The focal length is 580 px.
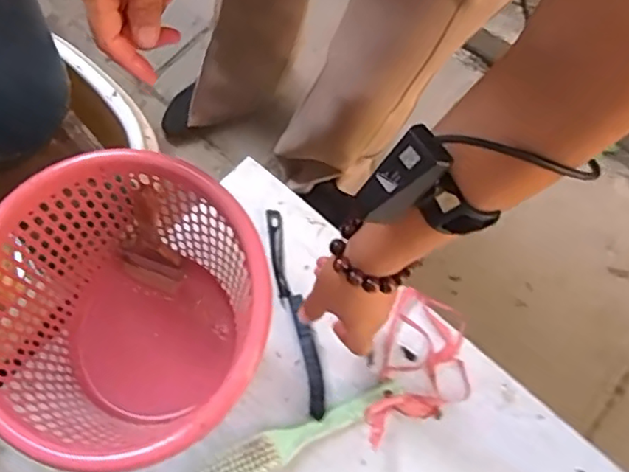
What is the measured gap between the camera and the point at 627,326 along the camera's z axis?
1138 millimetres

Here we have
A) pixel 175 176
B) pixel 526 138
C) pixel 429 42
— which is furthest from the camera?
pixel 429 42

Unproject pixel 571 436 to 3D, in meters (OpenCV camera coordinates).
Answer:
(0.246, 0.196, 0.658)

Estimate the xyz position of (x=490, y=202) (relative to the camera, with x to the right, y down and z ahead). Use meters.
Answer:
(0.108, -0.023, 0.399)

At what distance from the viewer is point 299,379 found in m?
0.644

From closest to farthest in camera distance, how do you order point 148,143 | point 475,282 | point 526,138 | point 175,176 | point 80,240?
point 526,138, point 175,176, point 80,240, point 148,143, point 475,282

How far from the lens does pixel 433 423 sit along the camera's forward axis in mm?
654

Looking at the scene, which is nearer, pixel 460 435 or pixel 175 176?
pixel 175 176

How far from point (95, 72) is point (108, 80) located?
19 millimetres

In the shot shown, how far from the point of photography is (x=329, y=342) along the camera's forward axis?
65.0 cm

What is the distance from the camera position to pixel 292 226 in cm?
69.7

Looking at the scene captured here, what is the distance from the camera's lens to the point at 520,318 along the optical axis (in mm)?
1109

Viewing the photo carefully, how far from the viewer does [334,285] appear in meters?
0.522

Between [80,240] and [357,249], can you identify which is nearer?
[357,249]

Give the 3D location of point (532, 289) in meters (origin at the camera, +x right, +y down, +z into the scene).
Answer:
(0.369, 0.088, 1.128)

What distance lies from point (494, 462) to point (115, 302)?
1.390 feet

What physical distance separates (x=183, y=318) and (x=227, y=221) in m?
0.208

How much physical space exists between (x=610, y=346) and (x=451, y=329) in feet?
1.881

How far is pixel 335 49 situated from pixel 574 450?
49.5 cm

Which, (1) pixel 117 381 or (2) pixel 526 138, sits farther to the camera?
(1) pixel 117 381

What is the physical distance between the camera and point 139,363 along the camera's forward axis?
61.8 centimetres

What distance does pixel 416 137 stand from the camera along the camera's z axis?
375 millimetres

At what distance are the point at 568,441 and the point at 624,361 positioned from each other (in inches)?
20.44
